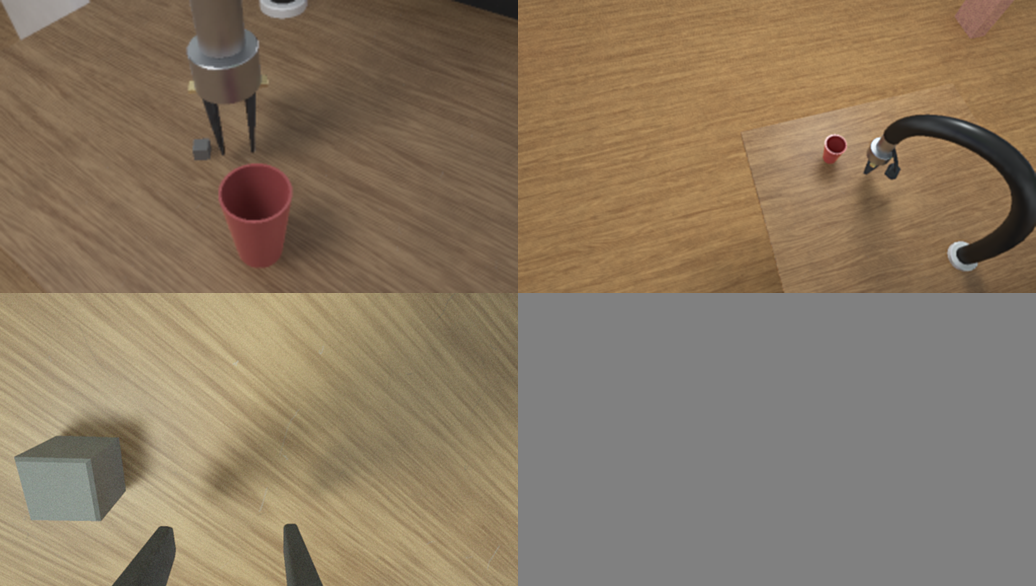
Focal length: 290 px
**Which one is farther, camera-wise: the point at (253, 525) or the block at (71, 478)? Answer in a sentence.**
I think the point at (253, 525).

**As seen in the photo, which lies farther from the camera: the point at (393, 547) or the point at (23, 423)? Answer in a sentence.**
That would be the point at (393, 547).

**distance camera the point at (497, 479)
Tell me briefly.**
4.5 in, roughly.

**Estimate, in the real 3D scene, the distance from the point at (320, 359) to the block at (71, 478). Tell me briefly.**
About 3.4 in.

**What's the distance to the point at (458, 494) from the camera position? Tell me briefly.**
About 4.6 in.

